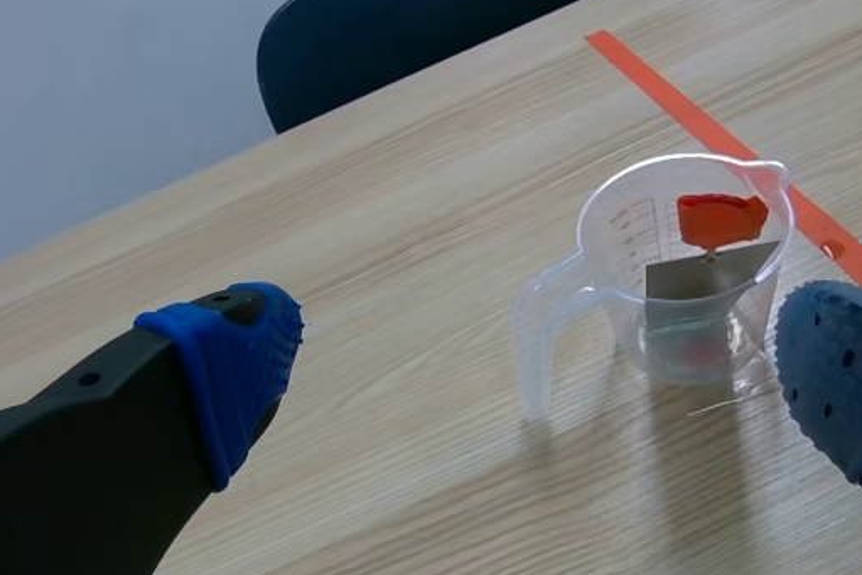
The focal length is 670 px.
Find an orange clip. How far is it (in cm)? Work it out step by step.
Location: (714, 220)
Edge pixels: (678, 222), (765, 222)
Size in the image = 765 - 678 = 87 px
Actual size ~ 2.2 cm
Distance from the camera = focal length * actual size / size in the image = 670 * 2.2 / 87 = 16.9 cm
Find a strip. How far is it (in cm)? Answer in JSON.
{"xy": [861, 263], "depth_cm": 35.5}
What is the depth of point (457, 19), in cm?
63.6
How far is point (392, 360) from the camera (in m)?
0.399
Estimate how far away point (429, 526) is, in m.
0.325
